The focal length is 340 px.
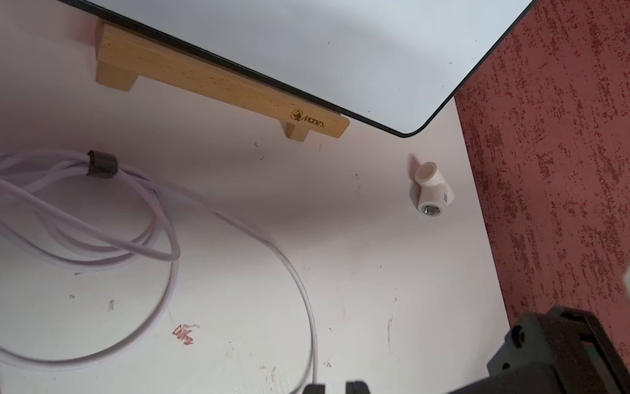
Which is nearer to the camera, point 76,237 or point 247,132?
point 76,237

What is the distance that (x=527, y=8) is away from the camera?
31.2cm

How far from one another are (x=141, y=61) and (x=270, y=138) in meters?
0.136

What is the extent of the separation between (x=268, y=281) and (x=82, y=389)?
137mm

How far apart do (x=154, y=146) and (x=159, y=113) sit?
0.026 meters

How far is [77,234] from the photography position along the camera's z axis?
213 millimetres

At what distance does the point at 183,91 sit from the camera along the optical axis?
28.0 centimetres

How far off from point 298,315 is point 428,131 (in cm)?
37.4

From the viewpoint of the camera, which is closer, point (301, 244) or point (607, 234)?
point (301, 244)

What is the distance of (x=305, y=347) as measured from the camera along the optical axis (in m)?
0.302

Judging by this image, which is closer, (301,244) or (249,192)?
(249,192)

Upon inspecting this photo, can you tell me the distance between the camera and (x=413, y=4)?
265mm

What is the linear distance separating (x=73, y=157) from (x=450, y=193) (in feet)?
1.412

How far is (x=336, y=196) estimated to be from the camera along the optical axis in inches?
14.63

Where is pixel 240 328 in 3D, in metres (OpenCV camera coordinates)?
(-0.058, 0.097, 0.267)

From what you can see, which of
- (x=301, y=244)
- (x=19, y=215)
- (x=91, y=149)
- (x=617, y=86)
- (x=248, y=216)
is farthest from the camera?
(x=617, y=86)

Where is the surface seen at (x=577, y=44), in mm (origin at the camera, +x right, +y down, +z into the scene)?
(451, -244, 557)

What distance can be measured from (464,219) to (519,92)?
0.266m

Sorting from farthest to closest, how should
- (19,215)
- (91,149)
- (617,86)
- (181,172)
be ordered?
1. (617,86)
2. (181,172)
3. (91,149)
4. (19,215)

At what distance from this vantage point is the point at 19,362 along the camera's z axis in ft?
0.602

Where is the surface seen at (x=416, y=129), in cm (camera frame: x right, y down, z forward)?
(11.8, -7.3, 38.7)

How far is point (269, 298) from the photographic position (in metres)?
0.289

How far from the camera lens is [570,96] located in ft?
1.868
